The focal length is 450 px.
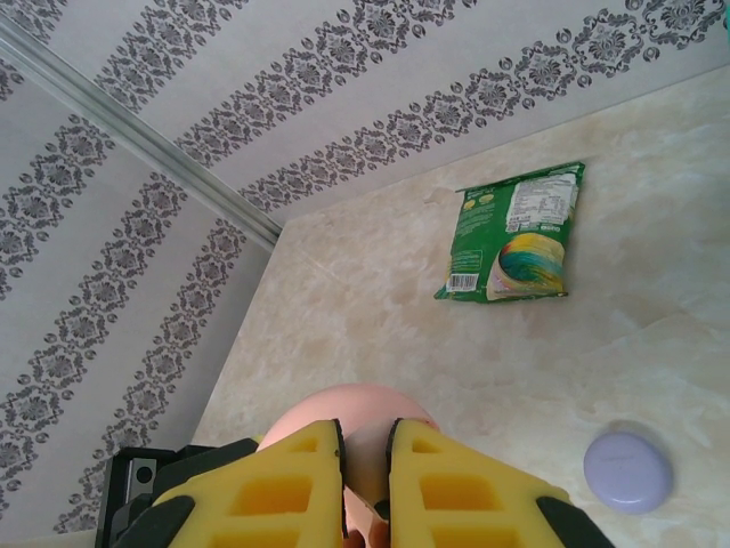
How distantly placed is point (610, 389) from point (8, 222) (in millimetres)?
731

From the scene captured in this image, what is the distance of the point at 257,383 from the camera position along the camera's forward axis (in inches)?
25.34

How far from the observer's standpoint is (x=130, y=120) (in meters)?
0.709

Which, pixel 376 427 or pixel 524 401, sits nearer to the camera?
pixel 376 427

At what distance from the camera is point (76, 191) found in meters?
0.661

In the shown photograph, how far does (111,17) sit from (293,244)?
1.335 ft

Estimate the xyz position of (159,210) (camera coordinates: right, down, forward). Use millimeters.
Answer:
(-345, -114, 747)

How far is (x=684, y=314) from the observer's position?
1.060ft

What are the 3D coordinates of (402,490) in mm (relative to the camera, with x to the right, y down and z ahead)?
(5, 31, 65)

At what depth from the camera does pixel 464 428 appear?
393 mm

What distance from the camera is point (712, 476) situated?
26.8 centimetres

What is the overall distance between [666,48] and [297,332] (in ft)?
1.737

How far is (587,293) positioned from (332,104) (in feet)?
1.280

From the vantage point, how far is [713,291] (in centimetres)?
31.9

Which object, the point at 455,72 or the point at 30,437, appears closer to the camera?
the point at 455,72

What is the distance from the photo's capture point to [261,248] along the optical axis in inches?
34.94

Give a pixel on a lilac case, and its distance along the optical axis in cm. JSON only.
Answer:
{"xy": [625, 469], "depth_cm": 28.1}

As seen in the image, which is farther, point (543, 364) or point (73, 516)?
point (73, 516)
